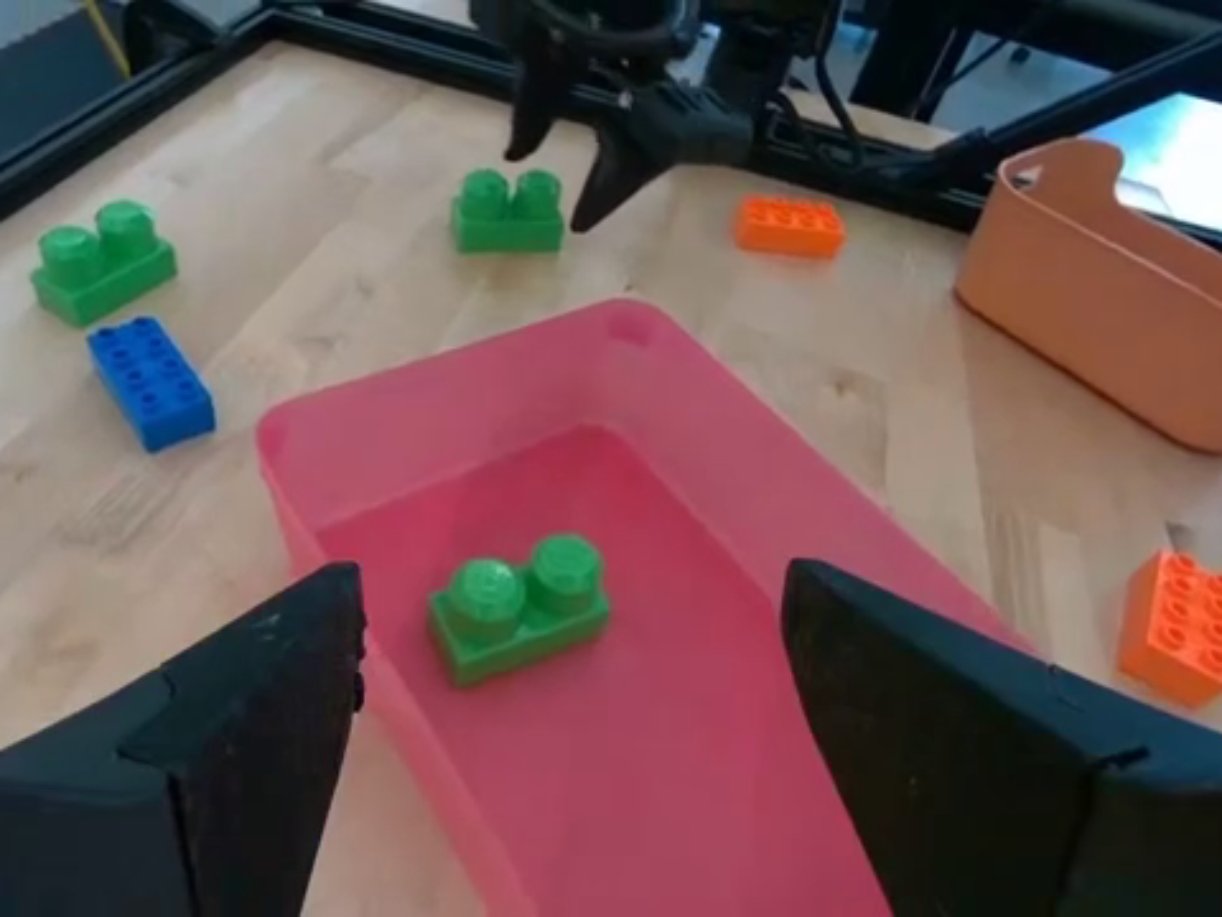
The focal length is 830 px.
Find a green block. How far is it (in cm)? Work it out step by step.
Location: (105, 266)
Endpoints: (38, 294), (155, 232)
Size in pixels = √((155 − 38)² + (294 − 232)²) = 132 px
True size ≈ 6.3 cm
Depth = focal length × true size ÷ size in pixels = 830 × 6.3 ÷ 132 = 39.6 cm
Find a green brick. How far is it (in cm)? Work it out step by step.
Location: (505, 220)
Endpoints: (507, 184), (507, 250)
Size in pixels = 250 − 184 = 66 px
True size ≈ 3.8 cm
Depth = focal length × true size ÷ size in pixels = 830 × 3.8 ÷ 66 = 47.8 cm
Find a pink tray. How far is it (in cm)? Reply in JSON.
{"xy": [619, 767], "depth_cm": 28.5}
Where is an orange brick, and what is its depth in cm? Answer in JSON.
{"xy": [1179, 627], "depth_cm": 33.5}
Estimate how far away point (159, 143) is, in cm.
52.3
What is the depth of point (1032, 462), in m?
0.426
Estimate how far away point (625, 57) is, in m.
0.384
